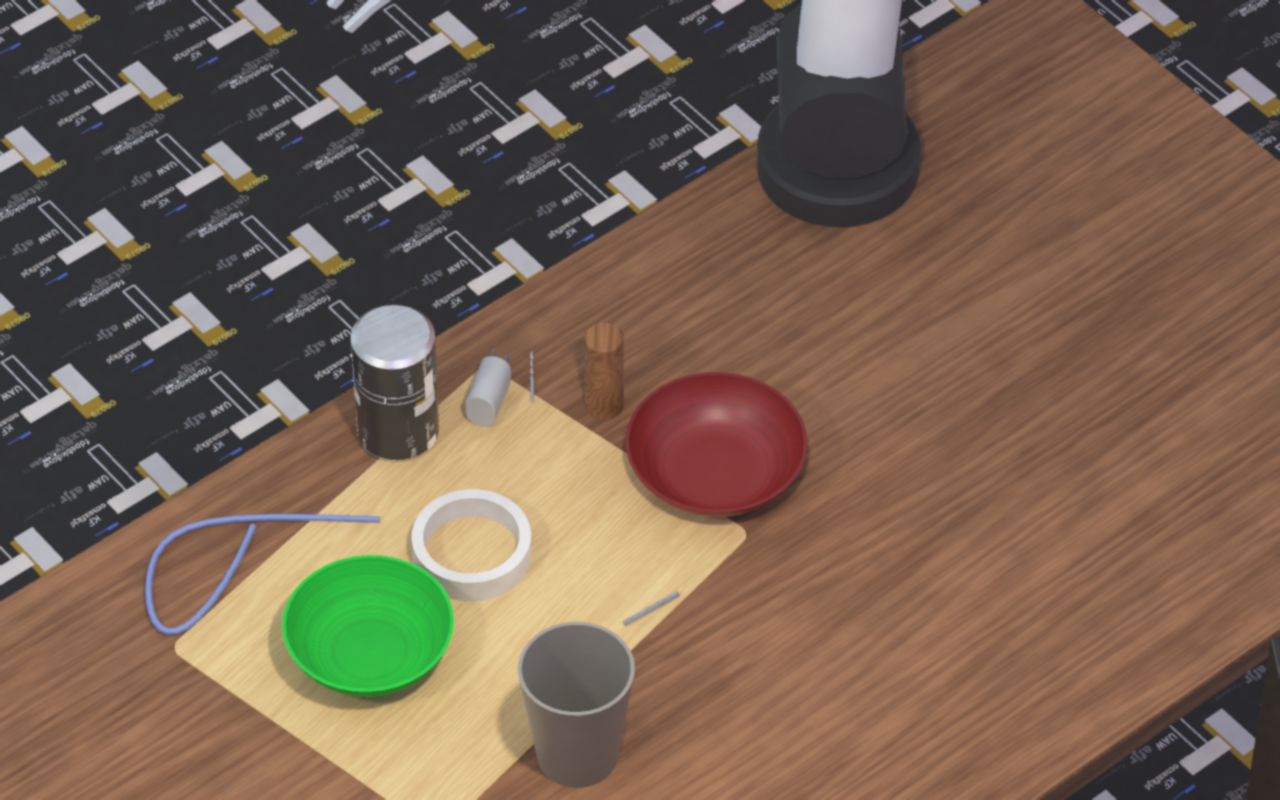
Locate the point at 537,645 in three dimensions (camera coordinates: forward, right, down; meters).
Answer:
(3.773, -0.077, 0.184)

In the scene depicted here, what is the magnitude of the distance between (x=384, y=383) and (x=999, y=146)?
24.43 inches

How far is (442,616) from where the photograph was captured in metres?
3.885

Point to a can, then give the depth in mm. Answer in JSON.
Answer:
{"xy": [395, 382], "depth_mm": 3940}

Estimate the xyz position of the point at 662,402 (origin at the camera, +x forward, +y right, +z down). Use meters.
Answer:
(4.024, 0.018, 0.002)

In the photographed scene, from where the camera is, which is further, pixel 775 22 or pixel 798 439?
pixel 775 22

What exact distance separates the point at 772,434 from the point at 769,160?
0.920ft

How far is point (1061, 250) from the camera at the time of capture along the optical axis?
4.167 metres

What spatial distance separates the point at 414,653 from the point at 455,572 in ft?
0.242

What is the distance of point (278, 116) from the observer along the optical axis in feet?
17.532

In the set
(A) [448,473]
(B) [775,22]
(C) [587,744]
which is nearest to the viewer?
(C) [587,744]

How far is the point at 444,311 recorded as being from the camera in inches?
203.42

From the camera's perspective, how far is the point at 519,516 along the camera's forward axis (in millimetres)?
3952

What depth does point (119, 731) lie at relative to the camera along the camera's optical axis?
385.0 centimetres

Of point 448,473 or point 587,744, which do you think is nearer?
point 587,744

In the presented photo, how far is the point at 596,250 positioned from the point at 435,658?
0.472 meters

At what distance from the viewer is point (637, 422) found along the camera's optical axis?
157.65 inches

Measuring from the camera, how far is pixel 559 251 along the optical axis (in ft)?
17.126
